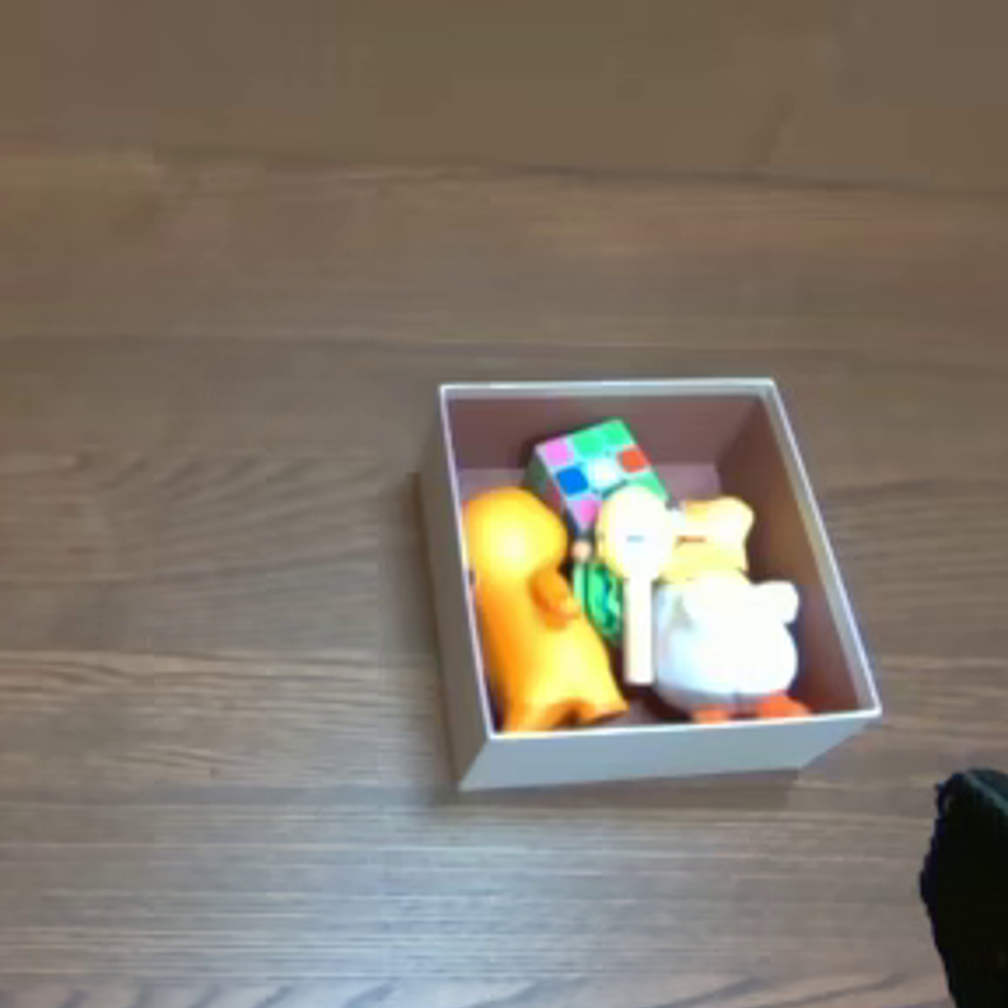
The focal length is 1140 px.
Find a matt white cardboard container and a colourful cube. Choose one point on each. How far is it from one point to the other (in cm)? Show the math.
Matt white cardboard container: pixel (708, 425), depth ≈ 65.6 cm
Colourful cube: pixel (593, 460), depth ≈ 63.1 cm
Difference across the image ≈ 7.4 cm
Depth difference = 65.6 - 63.1 = 2.5 cm
Total distance = √(difference across the image² + depth difference²) = √(7.4² + 2.5²) = 7.8 cm
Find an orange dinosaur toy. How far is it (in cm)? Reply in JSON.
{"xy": [544, 652], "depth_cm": 56.4}
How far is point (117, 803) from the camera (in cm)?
56.2
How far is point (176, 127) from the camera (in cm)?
78.9
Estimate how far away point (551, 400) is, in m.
0.62
